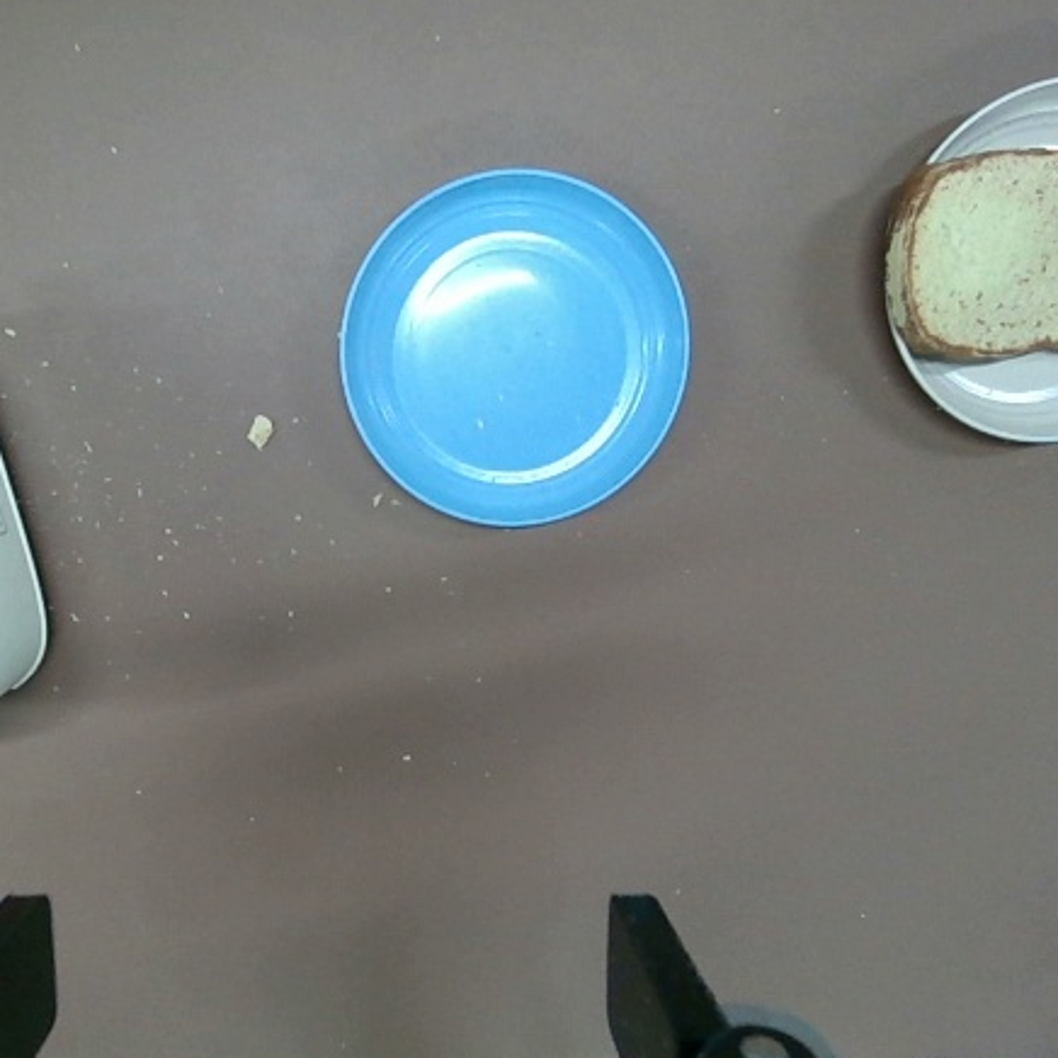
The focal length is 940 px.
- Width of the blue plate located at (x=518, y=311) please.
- 0.199 meters.
